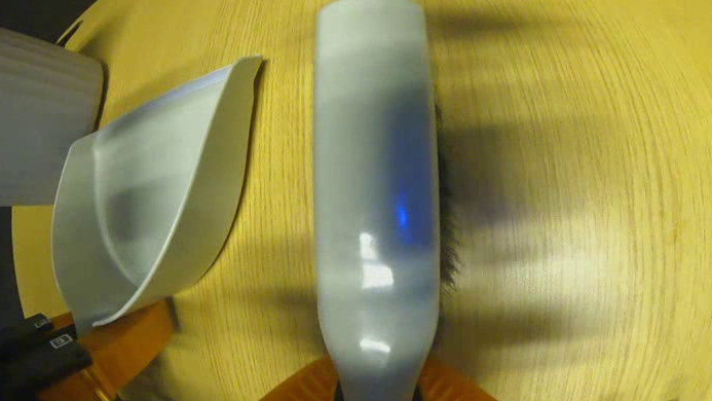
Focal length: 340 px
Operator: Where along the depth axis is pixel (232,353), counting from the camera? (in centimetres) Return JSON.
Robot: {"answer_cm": 16.3}
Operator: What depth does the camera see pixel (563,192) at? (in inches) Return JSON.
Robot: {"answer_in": 4.5}
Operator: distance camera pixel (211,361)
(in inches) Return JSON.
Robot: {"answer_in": 6.7}
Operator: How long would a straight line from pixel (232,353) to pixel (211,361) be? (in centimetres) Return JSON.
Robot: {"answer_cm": 2.4}
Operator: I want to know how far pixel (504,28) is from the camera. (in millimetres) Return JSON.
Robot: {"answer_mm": 125}
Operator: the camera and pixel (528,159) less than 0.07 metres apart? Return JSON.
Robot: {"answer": false}
